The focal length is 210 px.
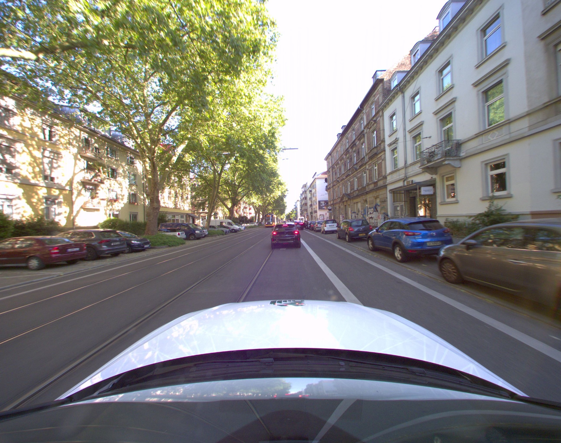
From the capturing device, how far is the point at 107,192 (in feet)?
84.9

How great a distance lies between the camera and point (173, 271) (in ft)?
22.8

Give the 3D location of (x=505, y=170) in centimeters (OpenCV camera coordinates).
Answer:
(1041, -232, 987)

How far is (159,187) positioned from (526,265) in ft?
68.0

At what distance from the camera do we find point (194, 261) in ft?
28.7

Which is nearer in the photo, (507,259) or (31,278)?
(507,259)

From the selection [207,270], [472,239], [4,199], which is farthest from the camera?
[4,199]

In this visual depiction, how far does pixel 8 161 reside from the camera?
55.1 ft

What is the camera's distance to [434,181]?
14.3 m

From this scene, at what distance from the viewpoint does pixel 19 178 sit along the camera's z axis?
56.6 feet

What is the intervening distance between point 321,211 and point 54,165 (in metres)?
56.2

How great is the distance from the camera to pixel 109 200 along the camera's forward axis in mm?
26115

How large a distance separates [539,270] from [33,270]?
15.9 metres

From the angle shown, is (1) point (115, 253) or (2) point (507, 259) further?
(1) point (115, 253)

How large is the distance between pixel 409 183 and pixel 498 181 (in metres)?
5.17

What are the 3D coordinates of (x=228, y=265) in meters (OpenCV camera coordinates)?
(-1.97, 1.59, 7.42)

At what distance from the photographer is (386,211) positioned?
2121 centimetres

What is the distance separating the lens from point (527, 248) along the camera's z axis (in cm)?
354

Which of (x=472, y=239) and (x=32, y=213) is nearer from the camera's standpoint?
(x=472, y=239)

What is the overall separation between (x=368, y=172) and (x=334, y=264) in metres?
21.3

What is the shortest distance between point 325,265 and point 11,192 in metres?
25.3

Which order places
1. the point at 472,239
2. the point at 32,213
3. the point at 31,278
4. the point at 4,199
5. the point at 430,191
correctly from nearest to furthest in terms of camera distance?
1. the point at 472,239
2. the point at 31,278
3. the point at 430,191
4. the point at 4,199
5. the point at 32,213

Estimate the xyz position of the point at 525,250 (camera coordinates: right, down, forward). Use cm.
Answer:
(403, 50, 351)
